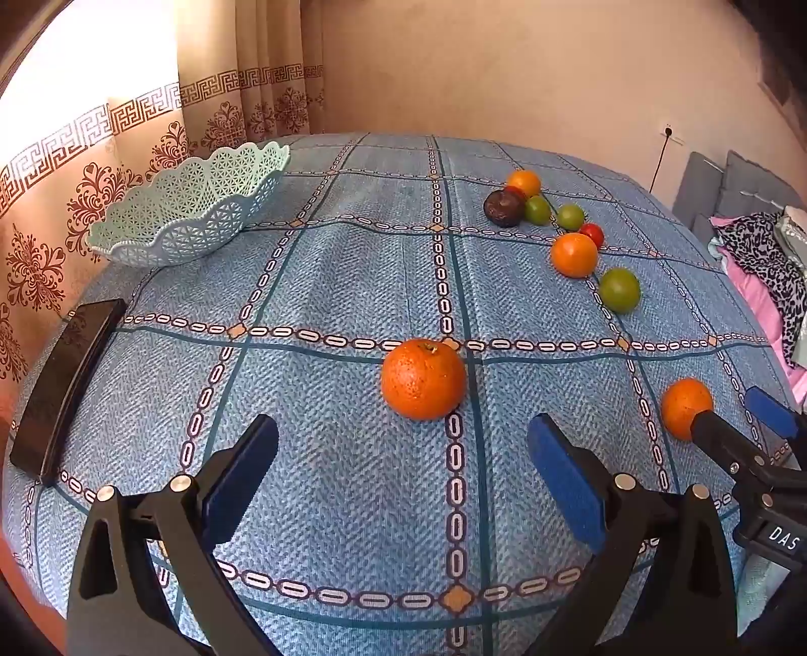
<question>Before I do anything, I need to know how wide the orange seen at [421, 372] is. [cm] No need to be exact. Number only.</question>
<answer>4</answer>
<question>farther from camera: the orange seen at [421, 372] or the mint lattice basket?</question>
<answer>mint lattice basket</answer>
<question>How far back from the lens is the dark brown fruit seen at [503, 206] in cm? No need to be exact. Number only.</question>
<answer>26</answer>
